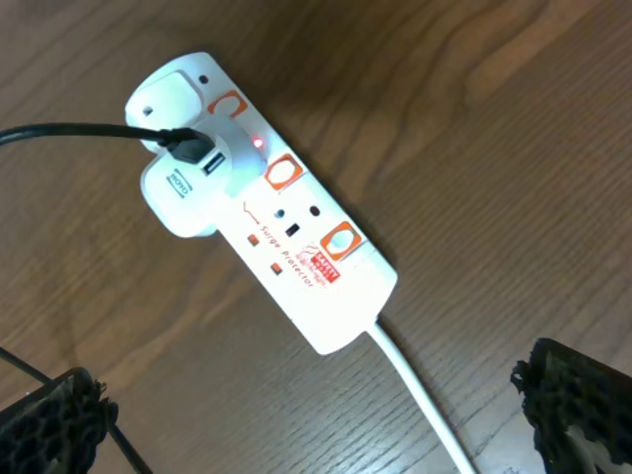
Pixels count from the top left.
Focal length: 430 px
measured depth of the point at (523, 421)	261 millimetres
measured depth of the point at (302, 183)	258 millimetres
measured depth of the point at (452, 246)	268 millimetres
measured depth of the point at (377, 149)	276 millimetres
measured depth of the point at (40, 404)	74 millimetres
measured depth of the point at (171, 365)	294 millimetres
